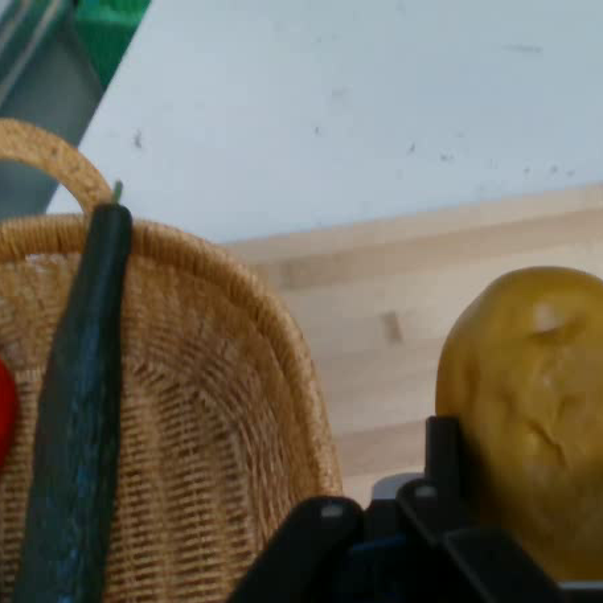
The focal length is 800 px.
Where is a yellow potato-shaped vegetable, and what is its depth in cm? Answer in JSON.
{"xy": [553, 380], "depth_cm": 16.2}
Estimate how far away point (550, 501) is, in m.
0.157
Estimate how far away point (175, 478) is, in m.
0.399
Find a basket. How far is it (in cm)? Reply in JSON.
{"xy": [226, 443], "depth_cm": 40.7}
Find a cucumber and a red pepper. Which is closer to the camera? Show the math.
Cucumber: pixel (56, 598), depth ≈ 32.2 cm
Red pepper: pixel (3, 382), depth ≈ 38.6 cm
Comparison: 32.2 < 38.6
Closer: cucumber
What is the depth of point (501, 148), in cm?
53.3
